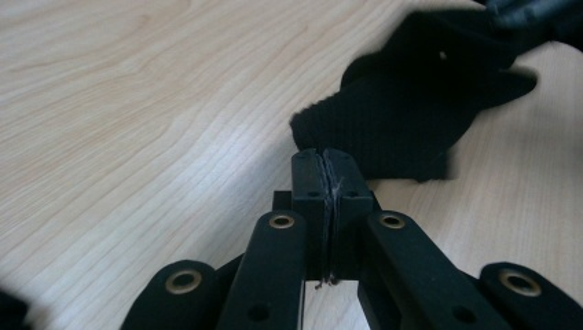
the cloth near (413, 109) to pixel (424, 118) straight line ... 6 millimeters
farther from viewpoint pixel (487, 50) vs the cloth near (413, 109) ... the cloth near (413, 109)
pixel (442, 186) distance to camera ... 188 millimeters
pixel (15, 193) camera depth ... 139 millimeters
